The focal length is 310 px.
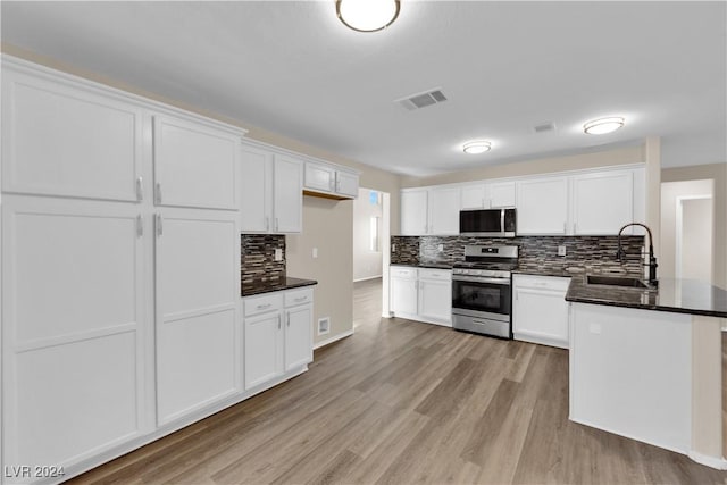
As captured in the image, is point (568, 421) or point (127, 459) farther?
point (568, 421)

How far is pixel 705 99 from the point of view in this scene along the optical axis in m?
2.63

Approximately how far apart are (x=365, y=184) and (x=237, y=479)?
4014 millimetres

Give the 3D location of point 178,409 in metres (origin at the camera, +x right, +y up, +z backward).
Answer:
(-1.31, -1.18, -2.16)

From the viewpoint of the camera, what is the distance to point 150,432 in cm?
203

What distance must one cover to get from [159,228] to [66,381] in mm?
977

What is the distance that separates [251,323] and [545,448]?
2.36 meters

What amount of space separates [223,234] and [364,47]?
66.8 inches

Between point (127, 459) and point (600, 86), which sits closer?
point (127, 459)

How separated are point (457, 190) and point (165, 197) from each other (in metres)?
4.15

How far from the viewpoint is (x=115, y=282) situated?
187cm

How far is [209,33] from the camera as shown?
1.81 m

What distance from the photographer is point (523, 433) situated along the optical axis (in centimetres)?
218

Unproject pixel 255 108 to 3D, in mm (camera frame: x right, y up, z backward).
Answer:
(-1014, 1253, -2854)

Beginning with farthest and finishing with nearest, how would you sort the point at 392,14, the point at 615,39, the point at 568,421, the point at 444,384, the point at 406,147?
the point at 406,147
the point at 444,384
the point at 568,421
the point at 615,39
the point at 392,14

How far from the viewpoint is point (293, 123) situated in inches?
126

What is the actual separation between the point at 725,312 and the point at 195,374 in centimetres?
339

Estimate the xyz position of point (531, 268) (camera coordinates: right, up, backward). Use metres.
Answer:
(2.49, -0.39, -4.54)

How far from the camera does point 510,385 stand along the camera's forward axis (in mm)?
2900

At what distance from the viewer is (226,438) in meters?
2.13

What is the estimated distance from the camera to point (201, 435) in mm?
2166

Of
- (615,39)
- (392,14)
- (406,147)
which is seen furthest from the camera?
(406,147)

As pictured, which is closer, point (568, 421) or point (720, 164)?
point (568, 421)
